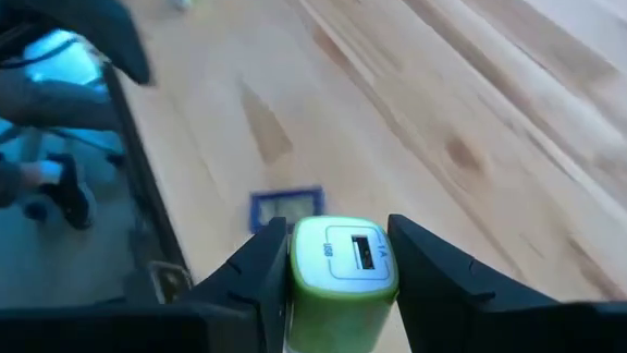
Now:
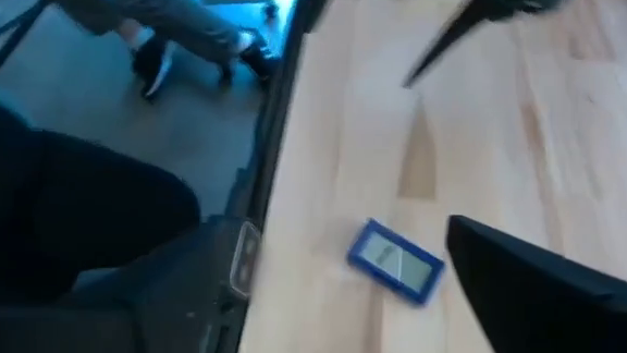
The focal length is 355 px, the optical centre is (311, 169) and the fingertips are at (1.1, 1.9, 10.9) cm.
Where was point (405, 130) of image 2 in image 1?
[241, 109]
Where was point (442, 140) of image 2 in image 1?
[272, 100]
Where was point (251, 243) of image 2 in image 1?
[171, 275]
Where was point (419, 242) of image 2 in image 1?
[299, 184]
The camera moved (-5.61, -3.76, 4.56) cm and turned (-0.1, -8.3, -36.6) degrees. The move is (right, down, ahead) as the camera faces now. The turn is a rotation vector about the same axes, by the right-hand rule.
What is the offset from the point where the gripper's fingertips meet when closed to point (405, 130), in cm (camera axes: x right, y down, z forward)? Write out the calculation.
Same point in image 1: (241, 109)
Lens distortion: small
Without the rotation = (241, 109) rotated by (0.1, 8.3, 36.6) degrees = (339, 95)
Disparity in x = 339 − 405 = -66 px
Pixels from centre = 339 − 311 = 28 px
Depth = (focal length × move right − pixels from centre × move ahead) / disparity = (355 × (-5.61) − 28 × 4.56) / (-66) = (-1991.55 − 127.68) / (-66) = -2119.23 / (-66) = 32.1 cm
Right of the camera = (x − centre x) × depth / focal length = (405 − 311) × 32.1 / 355 = 8.5 cm
Down from the camera = (y − centre y) × depth / focal length = (130 − 169) × 32.1 / 355 = -3.5 cm
Offset = (right, down, depth) − fingertips = (8.5, -3.5, 32.1) − (1.1, 1.9, 10.9) = (7.4, -5.4, 21.2) cm
Between the fingers? no
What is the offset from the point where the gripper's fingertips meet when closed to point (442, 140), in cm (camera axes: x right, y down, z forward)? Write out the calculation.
Same point in image 1: (272, 100)
Lens distortion: small
Without the rotation = (272, 100) rotated by (0.1, 8.3, 36.6) degrees = (369, 105)
Disparity in x = 369 − 442 = -73 px
Pixels from centre = 369 − 311 = 58 px
Depth = (focal length × move right − pixels from centre × move ahead) / disparity = (355 × (-5.61) − 58 × 4.56) / (-73) = (-1991.55 − 264.48) / (-73) = -2256.03 / (-73) = 30.9 cm
Right of the camera = (x − centre x) × depth / focal length = (442 − 311) × 30.9 / 355 = 11.4 cm
Down from the camera = (y − centre y) × depth / focal length = (140 − 169) × 30.9 / 355 = -2.5 cm
Offset = (right, down, depth) − fingertips = (11.4, -2.5, 30.9) − (1.1, 1.9, 10.9) = (10.3, -4.4, 20.0) cm
Between the fingers? no
